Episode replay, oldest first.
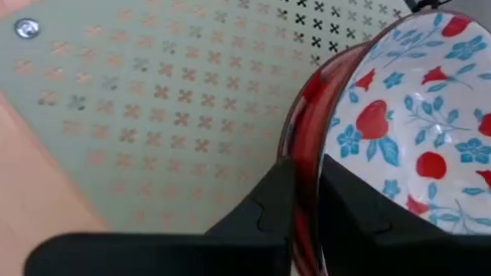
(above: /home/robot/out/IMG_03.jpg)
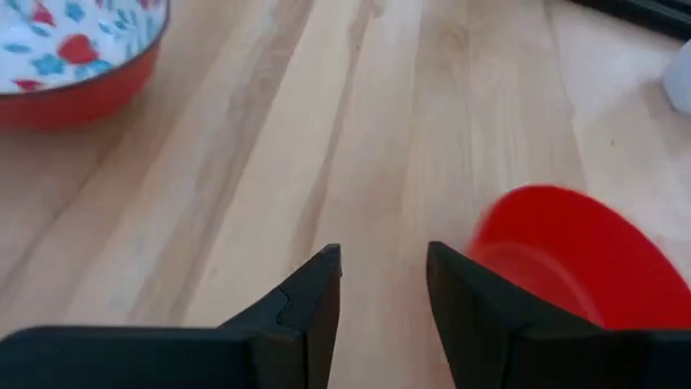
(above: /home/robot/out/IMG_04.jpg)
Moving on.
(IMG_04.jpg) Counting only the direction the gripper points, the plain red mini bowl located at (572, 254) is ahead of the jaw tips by 7.5 cm.
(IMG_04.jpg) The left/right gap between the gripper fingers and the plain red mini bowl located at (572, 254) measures 11.5 cm right.
